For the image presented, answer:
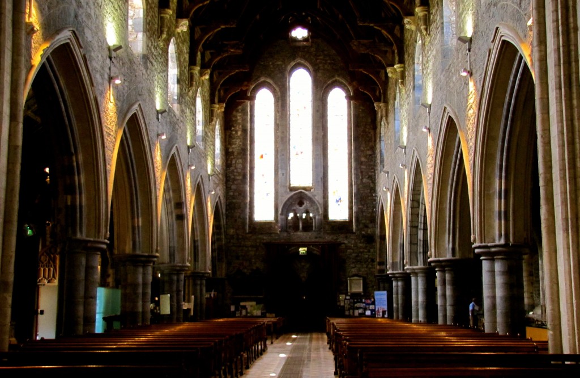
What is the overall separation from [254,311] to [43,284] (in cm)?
1140

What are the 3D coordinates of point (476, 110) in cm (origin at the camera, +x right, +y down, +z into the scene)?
(380, -160, 1438)

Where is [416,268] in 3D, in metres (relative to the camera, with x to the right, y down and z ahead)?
(4.15, 2.61, 23.12)

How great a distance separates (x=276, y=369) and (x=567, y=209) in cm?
798

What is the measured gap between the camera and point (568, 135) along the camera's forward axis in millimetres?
8695

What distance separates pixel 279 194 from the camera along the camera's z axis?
32219mm

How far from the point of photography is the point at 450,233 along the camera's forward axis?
18422 millimetres

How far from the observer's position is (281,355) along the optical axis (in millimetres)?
18469

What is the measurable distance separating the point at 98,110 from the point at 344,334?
661 centimetres

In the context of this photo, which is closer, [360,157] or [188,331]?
[188,331]

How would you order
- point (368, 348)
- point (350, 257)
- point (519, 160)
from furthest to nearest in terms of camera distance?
point (350, 257) → point (519, 160) → point (368, 348)

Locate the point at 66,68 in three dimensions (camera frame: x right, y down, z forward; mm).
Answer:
(-4172, -2237, 13188)

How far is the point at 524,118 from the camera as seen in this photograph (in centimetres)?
1361

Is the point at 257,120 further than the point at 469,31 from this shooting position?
Yes

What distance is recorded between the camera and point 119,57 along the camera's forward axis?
52.1 feet

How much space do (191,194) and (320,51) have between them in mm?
11647

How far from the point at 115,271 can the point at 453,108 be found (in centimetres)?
1542

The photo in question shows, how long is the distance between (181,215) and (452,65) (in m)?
10.8

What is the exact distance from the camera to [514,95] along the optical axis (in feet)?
43.0

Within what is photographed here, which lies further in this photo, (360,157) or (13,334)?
(360,157)

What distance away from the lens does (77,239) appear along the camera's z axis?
1418 centimetres

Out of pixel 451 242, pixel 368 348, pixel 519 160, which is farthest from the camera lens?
pixel 451 242

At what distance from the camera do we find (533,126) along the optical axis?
13.9 metres
